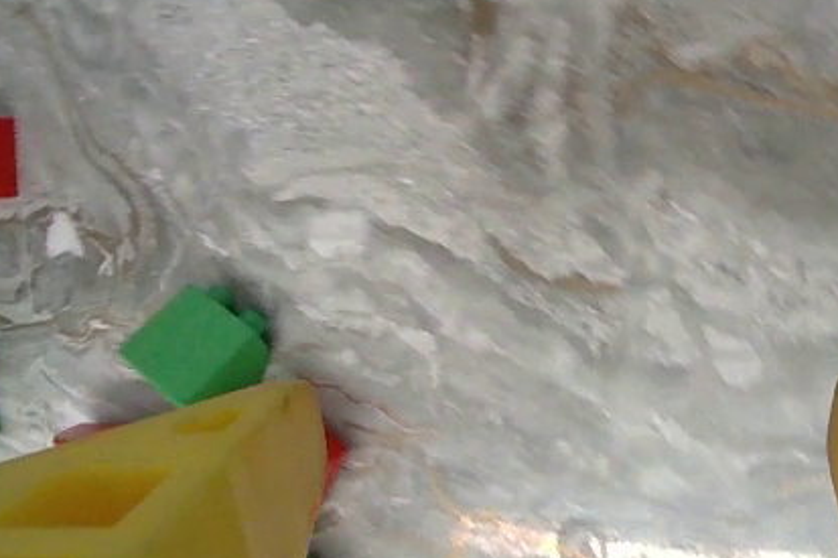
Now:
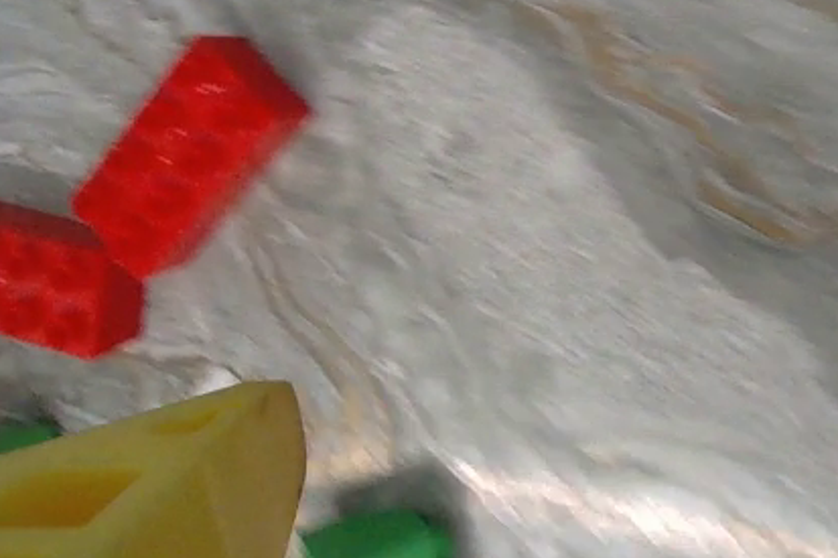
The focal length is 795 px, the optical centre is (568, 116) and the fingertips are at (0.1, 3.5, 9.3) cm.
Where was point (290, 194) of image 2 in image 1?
[87, 62]
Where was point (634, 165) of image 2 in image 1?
out of view
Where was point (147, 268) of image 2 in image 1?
[13, 152]
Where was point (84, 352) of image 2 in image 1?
out of view
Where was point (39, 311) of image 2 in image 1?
out of view
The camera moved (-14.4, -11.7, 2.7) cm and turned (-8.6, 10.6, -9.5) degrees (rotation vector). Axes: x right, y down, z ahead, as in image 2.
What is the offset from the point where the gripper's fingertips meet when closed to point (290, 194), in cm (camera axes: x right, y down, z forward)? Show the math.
Same point in image 1: (87, 62)
Lens distortion: small
With the camera's turn undone = (87, 62) rotated by (8.6, -10.6, 9.5) degrees = (-132, -185)
Shift in x = -132 - 290 = -422 px
Pixels from centre = -132 - 568 = -700 px
Depth = (focal length * move right - pixels from centre * move ahead) / shift = (795 * (-14.4) - (-700) * 2.7) / (-422) = (-11448 - (-1890)) / (-422) = -9558 / (-422) = 22.6 cm
Right of the camera = (x - centre x) * depth / focal length = (290 - 568) * 22.6 / 795 = -7.9 cm
Down from the camera = (y - centre y) * depth / focal length = (194 - 116) * 22.6 / 795 = 2.2 cm
From the fingertips = (right, down, depth) - fingertips = (-7.9, 2.2, 22.6) - (0.1, 3.5, 9.3) = (-8.0, -1.3, 13.3) cm
Between the fingers? no
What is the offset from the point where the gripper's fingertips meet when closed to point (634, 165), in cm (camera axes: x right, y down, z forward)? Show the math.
Same point in image 1: out of view, so can't triangulate
Estimated depth ~ 19.7 cm
Right of the camera = (x - centre x) * depth / focal length = (634 - 568) * 19.7 / 795 = 1.6 cm
Down from the camera = (y - centre y) * depth / focal length = (165 - 116) * 19.7 / 795 = 1.2 cm
From the fingertips = (right, down, depth) - fingertips = (1.6, 1.2, 19.7) - (0.1, 3.5, 9.3) = (1.5, -2.3, 10.4) cm
Between the fingers? no
